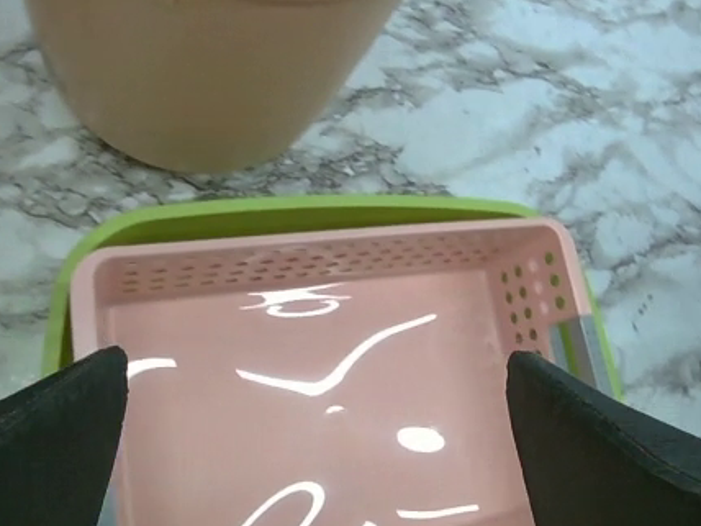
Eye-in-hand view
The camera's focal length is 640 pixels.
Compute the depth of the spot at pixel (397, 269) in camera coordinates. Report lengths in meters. Around 0.442 m.
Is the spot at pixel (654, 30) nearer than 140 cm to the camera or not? yes
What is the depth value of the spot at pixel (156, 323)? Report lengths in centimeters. I'd estimate 38.4 cm.
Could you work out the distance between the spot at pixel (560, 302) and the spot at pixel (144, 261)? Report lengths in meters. Somewhere around 0.256 m.
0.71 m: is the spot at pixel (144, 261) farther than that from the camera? no
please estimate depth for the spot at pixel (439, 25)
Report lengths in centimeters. I'd estimate 58.3 cm.
